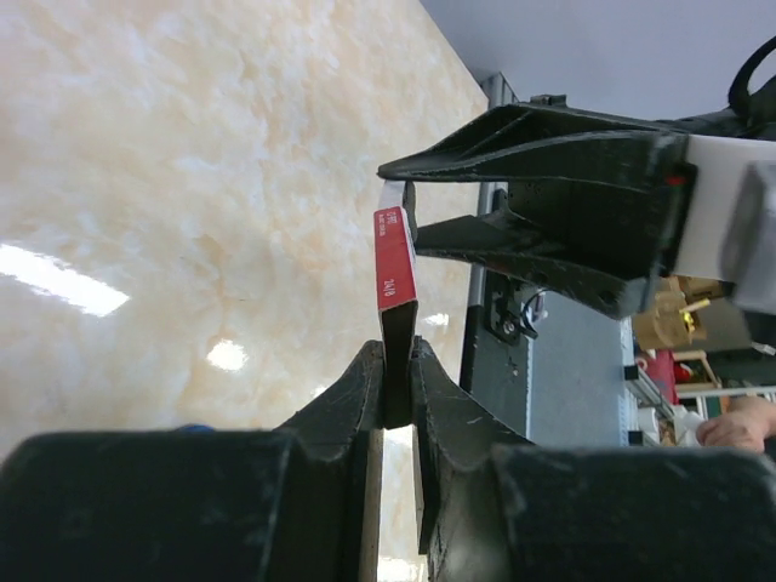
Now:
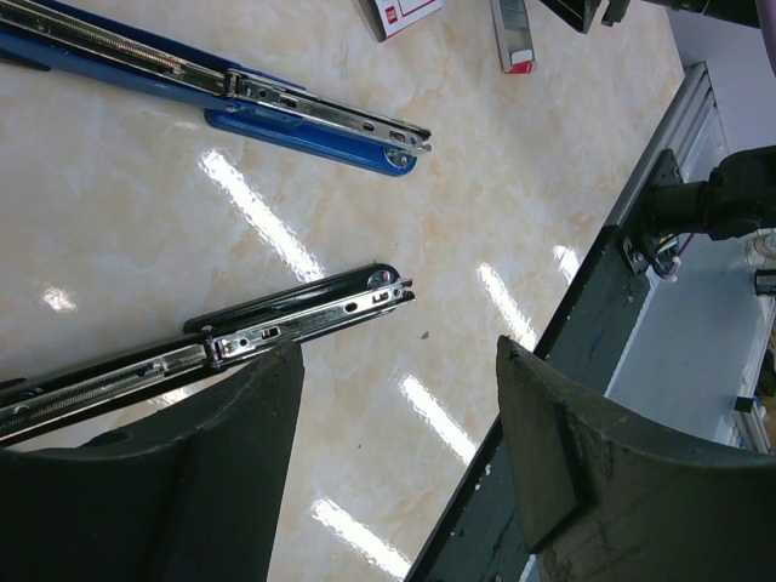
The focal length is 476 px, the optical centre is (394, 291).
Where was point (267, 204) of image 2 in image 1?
out of view
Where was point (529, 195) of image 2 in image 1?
hidden
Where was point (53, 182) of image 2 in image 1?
out of view
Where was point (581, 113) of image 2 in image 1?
hidden
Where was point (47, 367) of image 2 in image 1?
out of view
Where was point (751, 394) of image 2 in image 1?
[633, 356]
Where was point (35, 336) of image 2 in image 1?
out of view
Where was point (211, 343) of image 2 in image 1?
out of view
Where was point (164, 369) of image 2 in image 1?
out of view
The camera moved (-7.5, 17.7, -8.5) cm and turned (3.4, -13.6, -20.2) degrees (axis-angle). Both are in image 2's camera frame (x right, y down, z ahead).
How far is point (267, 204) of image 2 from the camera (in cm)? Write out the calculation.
Match in image 1: out of view, so can't triangulate
Estimated depth ≈ 28.9 cm
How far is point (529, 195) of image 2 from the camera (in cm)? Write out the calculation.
Match in image 1: hidden, so can't triangulate
Estimated depth ≈ 45.8 cm
